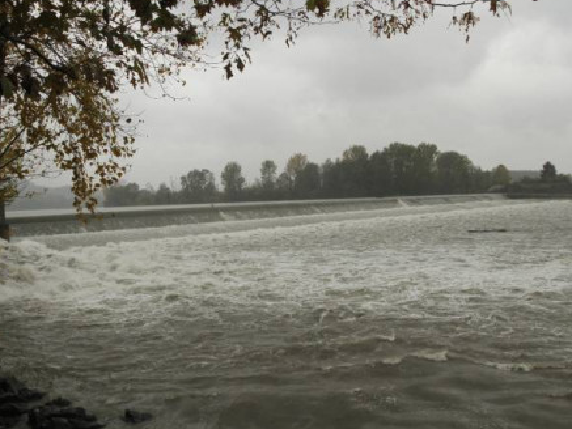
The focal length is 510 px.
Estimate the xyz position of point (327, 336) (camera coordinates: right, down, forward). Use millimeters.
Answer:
(784, 2295, 9415)

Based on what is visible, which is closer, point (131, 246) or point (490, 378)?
point (490, 378)

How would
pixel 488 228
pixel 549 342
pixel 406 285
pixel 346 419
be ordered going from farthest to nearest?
pixel 488 228 > pixel 406 285 > pixel 549 342 > pixel 346 419

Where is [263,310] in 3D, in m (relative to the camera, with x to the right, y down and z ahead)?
(-0.52, 2.27, 11.81)

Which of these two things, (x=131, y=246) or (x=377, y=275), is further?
(x=131, y=246)

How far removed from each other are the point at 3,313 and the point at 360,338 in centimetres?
903

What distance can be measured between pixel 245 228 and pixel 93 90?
30.9 metres

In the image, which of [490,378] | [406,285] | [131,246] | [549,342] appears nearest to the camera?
[490,378]

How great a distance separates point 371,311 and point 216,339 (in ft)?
11.6

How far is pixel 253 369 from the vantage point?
7.86 metres

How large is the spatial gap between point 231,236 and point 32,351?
70.2 ft

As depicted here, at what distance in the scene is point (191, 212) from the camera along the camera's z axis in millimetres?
38424

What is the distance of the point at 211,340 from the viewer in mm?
9587

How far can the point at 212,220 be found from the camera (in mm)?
38466

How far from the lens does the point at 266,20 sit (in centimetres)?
437

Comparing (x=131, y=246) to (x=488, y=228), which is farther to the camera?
(x=488, y=228)

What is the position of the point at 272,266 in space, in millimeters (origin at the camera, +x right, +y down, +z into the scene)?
(-493, 1953, 18956)

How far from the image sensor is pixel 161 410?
6.50 metres

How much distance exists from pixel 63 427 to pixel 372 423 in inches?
141

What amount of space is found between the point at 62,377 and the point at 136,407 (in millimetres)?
1999

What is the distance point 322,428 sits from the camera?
229 inches

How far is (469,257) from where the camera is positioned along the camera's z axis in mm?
19880

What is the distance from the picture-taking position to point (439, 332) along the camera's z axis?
30.8ft
